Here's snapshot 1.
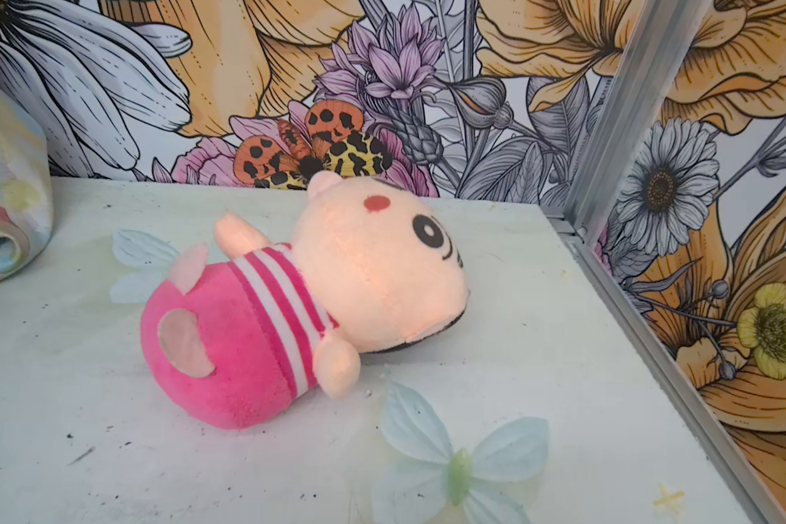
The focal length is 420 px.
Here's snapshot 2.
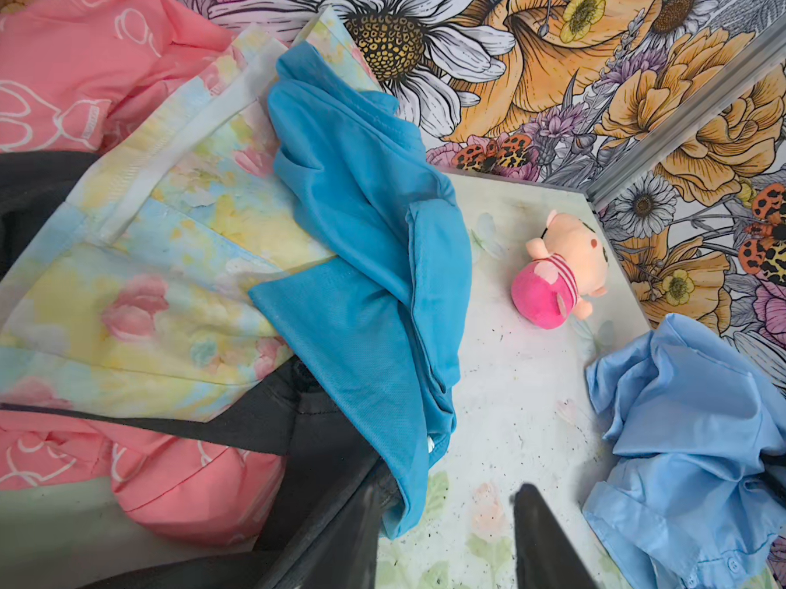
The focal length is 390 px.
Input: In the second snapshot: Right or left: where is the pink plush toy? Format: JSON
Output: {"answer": "right"}
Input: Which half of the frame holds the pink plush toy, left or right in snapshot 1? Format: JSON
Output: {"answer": "left"}
